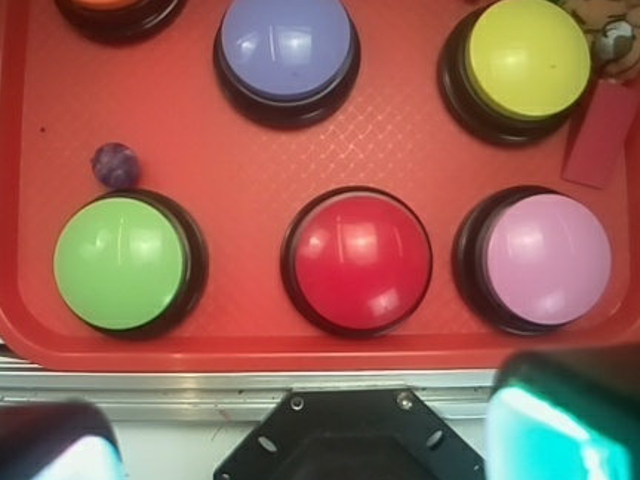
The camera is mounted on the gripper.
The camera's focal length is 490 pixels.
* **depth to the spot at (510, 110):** 27.0 centimetres
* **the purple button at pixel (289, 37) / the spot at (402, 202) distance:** 10.8 centimetres
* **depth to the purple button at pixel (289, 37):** 26.3 centimetres
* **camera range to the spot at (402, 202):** 27.6 centimetres
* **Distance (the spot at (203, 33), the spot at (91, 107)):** 8.2 centimetres
